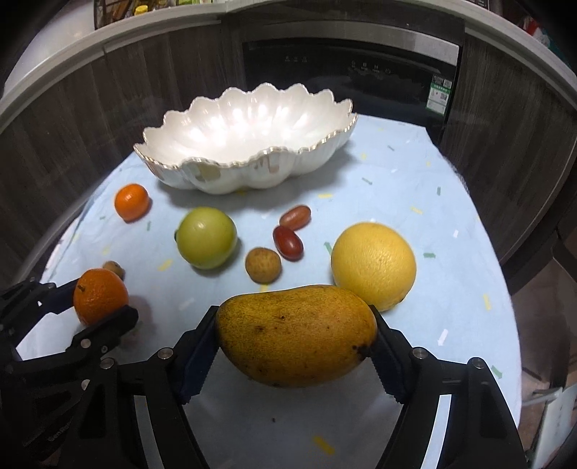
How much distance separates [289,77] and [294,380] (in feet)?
2.150

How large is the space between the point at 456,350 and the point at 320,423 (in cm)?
10.8

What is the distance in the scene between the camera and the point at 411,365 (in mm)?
65

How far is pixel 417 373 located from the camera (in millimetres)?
60

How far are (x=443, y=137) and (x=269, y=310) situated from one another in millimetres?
512

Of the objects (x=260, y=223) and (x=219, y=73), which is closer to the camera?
(x=260, y=223)

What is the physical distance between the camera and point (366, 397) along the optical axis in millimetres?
109

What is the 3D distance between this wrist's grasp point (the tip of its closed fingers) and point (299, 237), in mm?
67

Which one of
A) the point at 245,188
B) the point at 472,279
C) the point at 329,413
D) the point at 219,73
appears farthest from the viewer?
the point at 219,73

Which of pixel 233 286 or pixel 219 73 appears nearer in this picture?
pixel 233 286

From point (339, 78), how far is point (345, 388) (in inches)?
22.84

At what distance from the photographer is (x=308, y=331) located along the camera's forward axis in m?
0.082

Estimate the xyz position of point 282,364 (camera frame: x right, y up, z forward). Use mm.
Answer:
(-3, -45, 78)

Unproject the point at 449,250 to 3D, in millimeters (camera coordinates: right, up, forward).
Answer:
(148, -2, 170)

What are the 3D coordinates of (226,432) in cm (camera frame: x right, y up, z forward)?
(-3.9, -11.2, 9.7)

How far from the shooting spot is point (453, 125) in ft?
1.060

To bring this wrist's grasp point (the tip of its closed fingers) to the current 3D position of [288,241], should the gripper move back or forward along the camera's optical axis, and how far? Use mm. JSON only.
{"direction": "forward", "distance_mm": 42}

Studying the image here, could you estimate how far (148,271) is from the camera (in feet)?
0.566

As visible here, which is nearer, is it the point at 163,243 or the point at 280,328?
the point at 280,328

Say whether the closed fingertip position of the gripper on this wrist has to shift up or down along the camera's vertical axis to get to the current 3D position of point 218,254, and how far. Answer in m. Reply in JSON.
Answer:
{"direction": "up", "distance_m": 0.033}

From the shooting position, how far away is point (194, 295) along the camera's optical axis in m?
0.158

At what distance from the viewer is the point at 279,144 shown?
28.6 cm

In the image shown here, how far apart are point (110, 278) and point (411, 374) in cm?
17.2

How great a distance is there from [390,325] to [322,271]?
0.216ft

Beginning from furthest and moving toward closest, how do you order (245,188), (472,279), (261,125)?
(261,125), (245,188), (472,279)

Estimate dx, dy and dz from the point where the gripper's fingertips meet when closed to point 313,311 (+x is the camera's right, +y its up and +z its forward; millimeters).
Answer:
(8, 11, -42)

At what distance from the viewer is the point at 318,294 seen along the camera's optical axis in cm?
9.4
